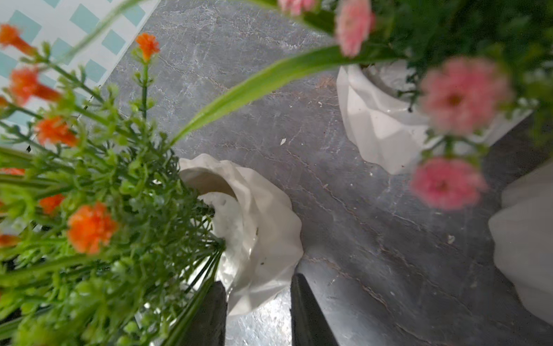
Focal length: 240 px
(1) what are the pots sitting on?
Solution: They're on a dark grey surface with a marble-like pattern of veins.
(2) Find the depth of point 198,311. (Unit: mm)
Solution: Estimated at 78 millimetres.
(3) Can you tell if point 487,298 is closer to the camera than the white pot near 250,223? (Y/N)
Solution: N
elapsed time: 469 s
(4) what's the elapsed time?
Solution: 469 s
(5) Which of point 226,210 and point 370,91 is the camera farther from?
Solution: Point 226,210.
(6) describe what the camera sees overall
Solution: A close view from above of white fluted pots on a grey veined surface. A green plant with orange flowers fills the left side, and one with pink flowers is at the upper right. Dark gripper fingertips poke in at the bottom edge, and part of a teal and white patterned item shows in the top left corner.
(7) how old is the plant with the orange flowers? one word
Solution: Unknown
